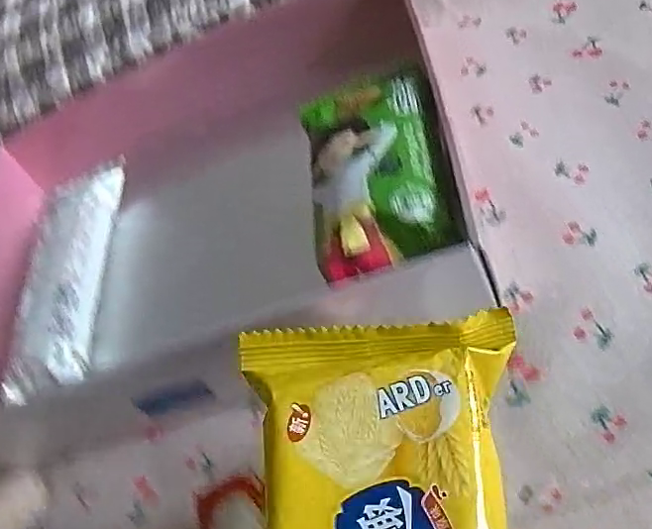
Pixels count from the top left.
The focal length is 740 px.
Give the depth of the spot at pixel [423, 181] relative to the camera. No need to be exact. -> 0.25 m
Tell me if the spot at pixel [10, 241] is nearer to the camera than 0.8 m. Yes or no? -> yes
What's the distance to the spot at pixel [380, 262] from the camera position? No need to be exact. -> 0.25 m
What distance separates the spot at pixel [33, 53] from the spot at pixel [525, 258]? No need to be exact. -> 0.34 m
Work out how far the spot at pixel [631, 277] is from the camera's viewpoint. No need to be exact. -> 0.24 m
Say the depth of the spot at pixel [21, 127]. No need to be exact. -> 0.43 m
